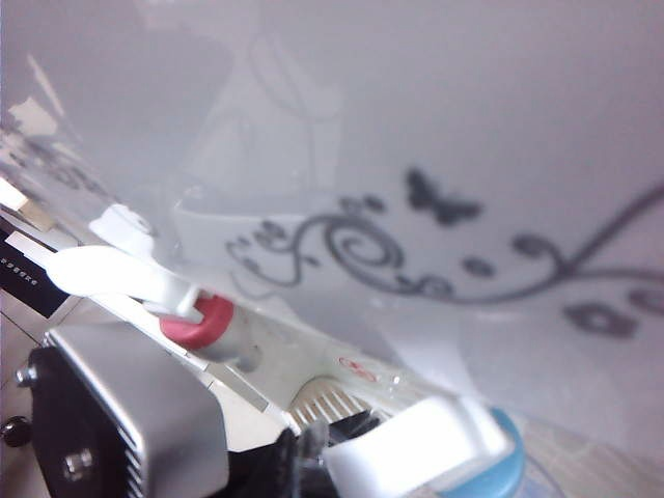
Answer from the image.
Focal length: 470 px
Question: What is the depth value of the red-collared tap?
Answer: approx. 16.3 cm

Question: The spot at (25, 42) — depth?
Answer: approx. 6.4 cm

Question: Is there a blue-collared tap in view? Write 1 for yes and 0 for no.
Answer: 1

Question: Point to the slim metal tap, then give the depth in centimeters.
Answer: no slim metal tap visible

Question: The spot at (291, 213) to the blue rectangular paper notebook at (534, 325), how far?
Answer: no blue rectangular paper notebook in view

